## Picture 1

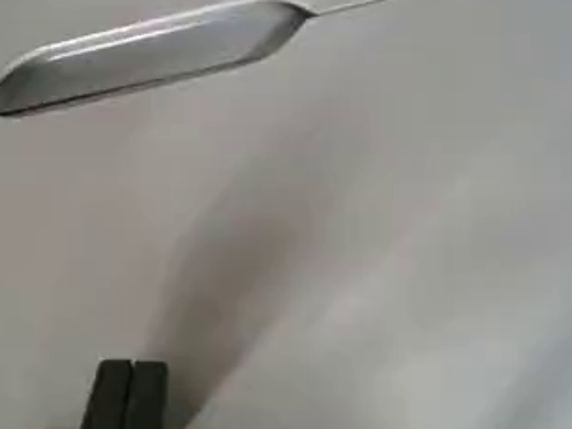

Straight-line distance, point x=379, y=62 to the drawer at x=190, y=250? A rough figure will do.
7 cm.

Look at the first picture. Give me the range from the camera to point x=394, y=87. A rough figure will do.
19 cm.

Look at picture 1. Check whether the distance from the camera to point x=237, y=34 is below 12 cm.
Nope.

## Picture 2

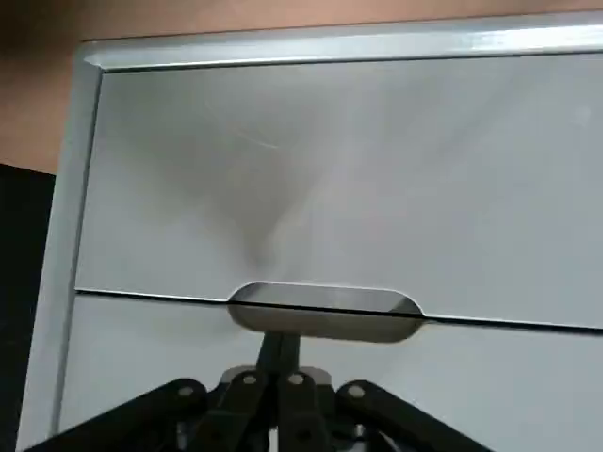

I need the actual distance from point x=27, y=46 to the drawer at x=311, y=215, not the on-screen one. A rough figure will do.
23 cm.

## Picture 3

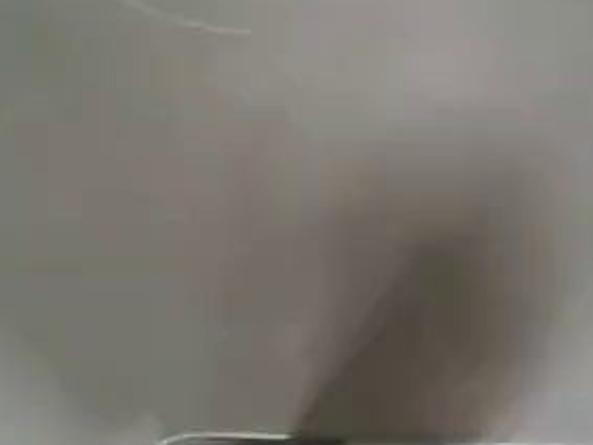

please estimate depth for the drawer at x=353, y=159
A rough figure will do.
16 cm.

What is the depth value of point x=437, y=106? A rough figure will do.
15 cm.

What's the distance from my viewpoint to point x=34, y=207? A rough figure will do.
18 cm.

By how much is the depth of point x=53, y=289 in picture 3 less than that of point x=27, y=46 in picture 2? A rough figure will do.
8 cm.

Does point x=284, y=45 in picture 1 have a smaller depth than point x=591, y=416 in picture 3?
Nope.

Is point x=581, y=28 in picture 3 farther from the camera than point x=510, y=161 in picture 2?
Nope.

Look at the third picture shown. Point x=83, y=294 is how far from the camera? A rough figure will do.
17 cm.

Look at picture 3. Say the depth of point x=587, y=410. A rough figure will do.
14 cm.

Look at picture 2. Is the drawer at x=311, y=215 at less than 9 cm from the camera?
Nope.

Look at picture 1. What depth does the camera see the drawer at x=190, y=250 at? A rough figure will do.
18 cm.

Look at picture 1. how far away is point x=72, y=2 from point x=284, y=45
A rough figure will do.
8 cm.

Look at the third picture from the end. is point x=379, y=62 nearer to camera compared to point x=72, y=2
Yep.

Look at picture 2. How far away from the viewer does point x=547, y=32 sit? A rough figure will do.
19 cm.

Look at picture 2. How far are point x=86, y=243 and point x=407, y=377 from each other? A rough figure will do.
21 cm.

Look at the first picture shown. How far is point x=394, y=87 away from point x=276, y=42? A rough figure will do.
4 cm.

